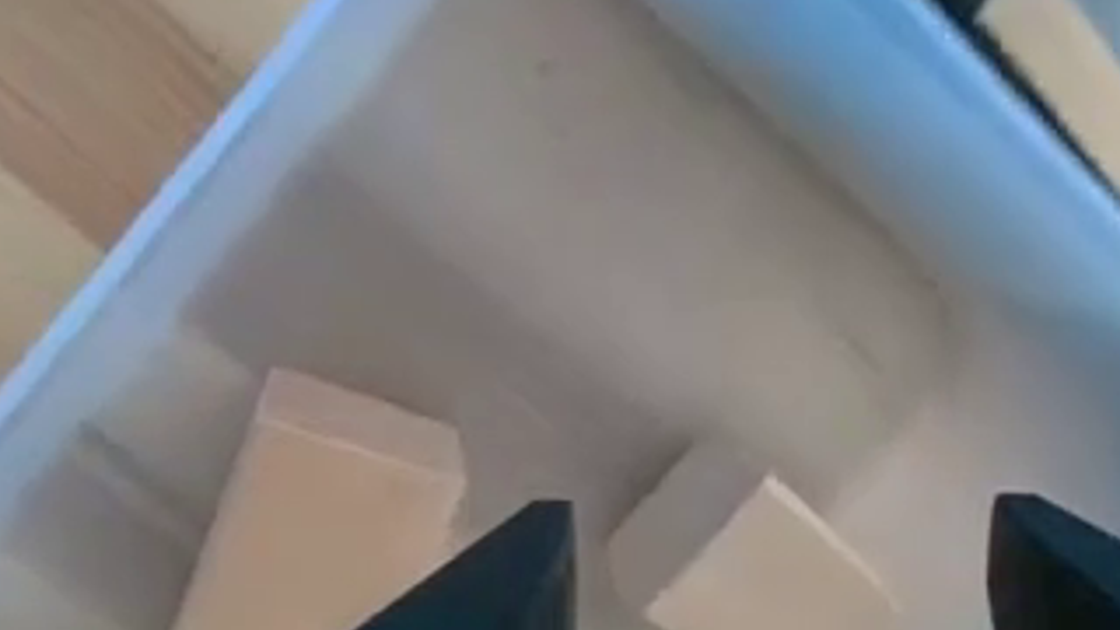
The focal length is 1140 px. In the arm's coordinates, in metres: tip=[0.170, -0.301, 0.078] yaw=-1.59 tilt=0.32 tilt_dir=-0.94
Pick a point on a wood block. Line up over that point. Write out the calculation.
Wood block: at (740, 572)
Where the gripper would land: (612, 372)
Gap right in the image ≈ 0.013 m
Gap up in the image ≈ -0.026 m
Image right, in the arm's axes = (cos(yaw), sin(yaw)) = (cos(-1.59), sin(-1.59)) = (-0.019, -1.000)
Image up, in the arm's axes = (-sin(yaw), cos(yaw)) = (1.000, -0.019)
Move = gap right × image right + gap up × image up = 0.013 × (-0.019, -1.000) + (-0.026) × (1.000, -0.019) = (-0.026, -0.013) m
New position = tip + move = (0.170, -0.301) + (-0.026, -0.013) = (0.144, -0.314) m
Distance to move = √((-0.026)² + (-0.013)²) = 0.029 m
Lined up to begin with (within 0.02 m)? 0.029 ≥ 0.02, so no
